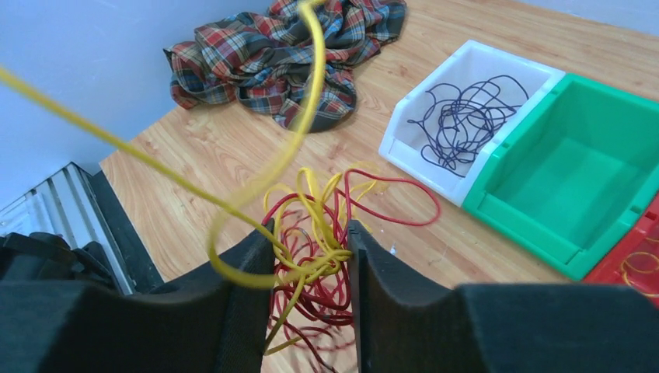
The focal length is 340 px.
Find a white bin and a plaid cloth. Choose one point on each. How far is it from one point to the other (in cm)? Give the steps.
White bin: pixel (479, 62), depth ≈ 41.6 cm
Plaid cloth: pixel (245, 60), depth ≈ 53.4 cm
Offset across the image ≈ 32.4 cm
Depth offset = 53.4 - 41.6 = 11.8 cm
Distance = √(offset across the image² + depth offset²) = √(32.4² + 11.8²) = 34.5 cm
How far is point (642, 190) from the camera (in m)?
0.28
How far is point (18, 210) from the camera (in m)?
0.56
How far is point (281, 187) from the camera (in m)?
0.46
